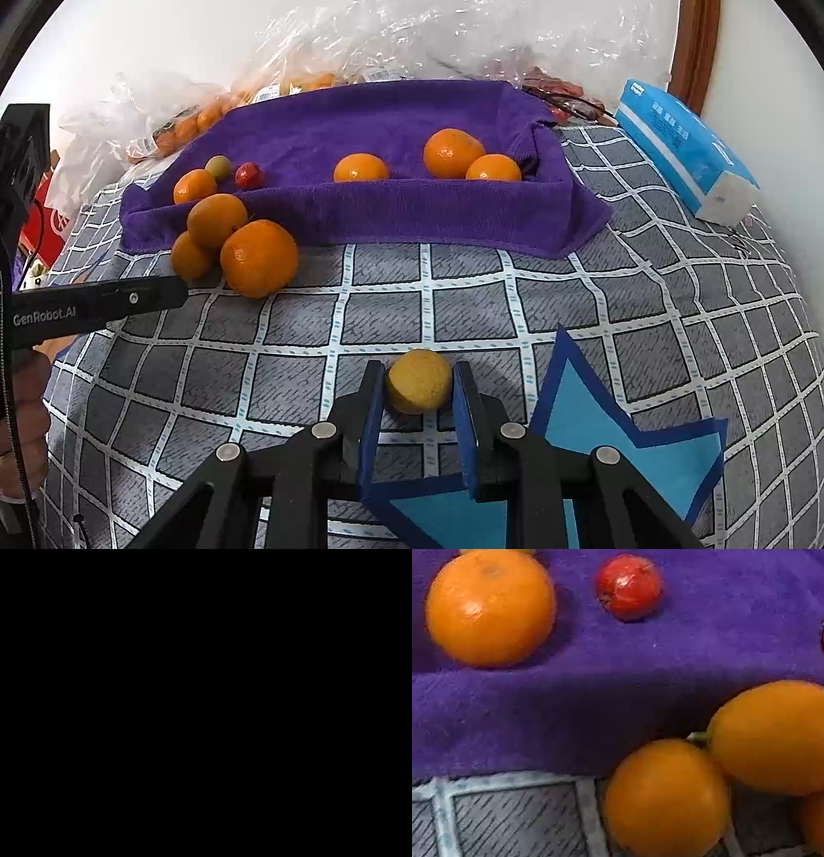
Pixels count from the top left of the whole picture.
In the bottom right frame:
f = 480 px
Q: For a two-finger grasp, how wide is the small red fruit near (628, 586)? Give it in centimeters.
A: About 2.5 cm.
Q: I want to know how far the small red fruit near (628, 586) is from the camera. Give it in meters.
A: About 0.160 m.
